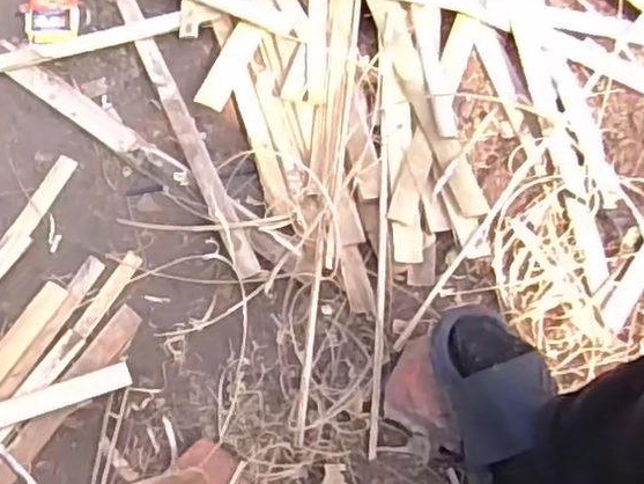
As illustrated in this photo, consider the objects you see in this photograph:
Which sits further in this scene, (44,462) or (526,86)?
(526,86)

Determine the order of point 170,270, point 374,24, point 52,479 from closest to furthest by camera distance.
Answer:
point 52,479, point 170,270, point 374,24

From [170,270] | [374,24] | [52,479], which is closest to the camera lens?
[52,479]

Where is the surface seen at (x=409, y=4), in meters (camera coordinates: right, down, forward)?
(0.112, -0.312, 0.952)

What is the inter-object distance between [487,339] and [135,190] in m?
0.44

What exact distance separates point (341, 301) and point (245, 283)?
0.377 ft

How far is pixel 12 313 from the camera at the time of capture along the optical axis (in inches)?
32.39

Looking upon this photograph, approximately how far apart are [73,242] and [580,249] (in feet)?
1.98

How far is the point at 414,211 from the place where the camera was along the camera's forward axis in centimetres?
87.8

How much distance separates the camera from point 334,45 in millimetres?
920

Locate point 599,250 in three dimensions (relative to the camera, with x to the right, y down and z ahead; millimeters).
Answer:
(318, 8, 891)

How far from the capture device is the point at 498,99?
0.97 m

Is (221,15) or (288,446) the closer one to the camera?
(288,446)

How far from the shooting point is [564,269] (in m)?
0.89

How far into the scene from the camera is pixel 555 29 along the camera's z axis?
101.0 cm

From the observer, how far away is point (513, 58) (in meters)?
0.97

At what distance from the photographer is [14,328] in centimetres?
80.7

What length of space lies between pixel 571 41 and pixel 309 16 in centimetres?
35.7

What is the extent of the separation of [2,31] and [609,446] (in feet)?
2.81

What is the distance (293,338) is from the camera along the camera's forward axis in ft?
2.74

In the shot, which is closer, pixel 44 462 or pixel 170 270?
pixel 44 462

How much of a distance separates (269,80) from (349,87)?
105 millimetres

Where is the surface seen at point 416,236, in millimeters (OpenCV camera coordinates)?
(109, -7, 878)
